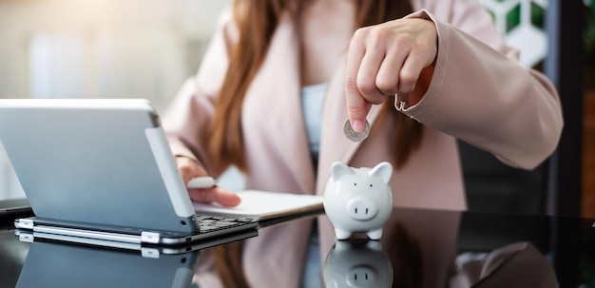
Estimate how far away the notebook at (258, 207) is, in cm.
102.4
